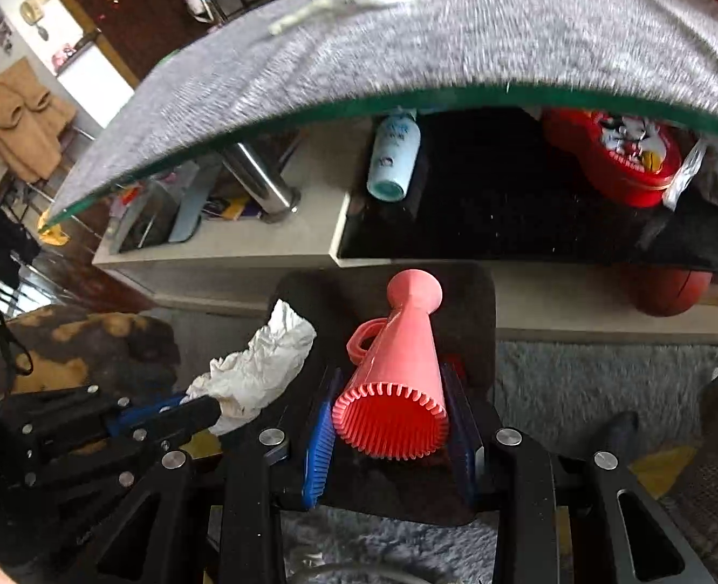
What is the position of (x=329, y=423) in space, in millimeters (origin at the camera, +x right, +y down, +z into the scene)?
(-9, 40, 95)

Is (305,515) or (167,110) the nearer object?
(167,110)

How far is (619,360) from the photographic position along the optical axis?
34.9cm

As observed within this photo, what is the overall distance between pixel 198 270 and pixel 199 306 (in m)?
0.23

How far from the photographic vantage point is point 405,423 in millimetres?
102

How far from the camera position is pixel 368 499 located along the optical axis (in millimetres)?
198

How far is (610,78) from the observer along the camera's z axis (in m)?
0.08

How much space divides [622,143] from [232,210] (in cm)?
42.5

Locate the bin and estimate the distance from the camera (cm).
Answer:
(473, 306), 23.0 cm

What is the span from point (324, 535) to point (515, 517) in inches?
18.68

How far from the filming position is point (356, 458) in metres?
0.22

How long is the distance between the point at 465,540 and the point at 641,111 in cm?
47.3

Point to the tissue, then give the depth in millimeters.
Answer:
(264, 365), 187 millimeters

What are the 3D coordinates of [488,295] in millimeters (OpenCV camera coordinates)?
(94, 2, 229)

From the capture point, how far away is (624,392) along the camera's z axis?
329 millimetres

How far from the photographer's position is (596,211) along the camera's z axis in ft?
0.79

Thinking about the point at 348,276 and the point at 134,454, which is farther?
the point at 348,276

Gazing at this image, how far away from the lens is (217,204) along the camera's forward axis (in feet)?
1.30

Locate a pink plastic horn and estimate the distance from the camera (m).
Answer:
[398,365], 0.100 m

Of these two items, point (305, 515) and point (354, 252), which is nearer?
point (354, 252)
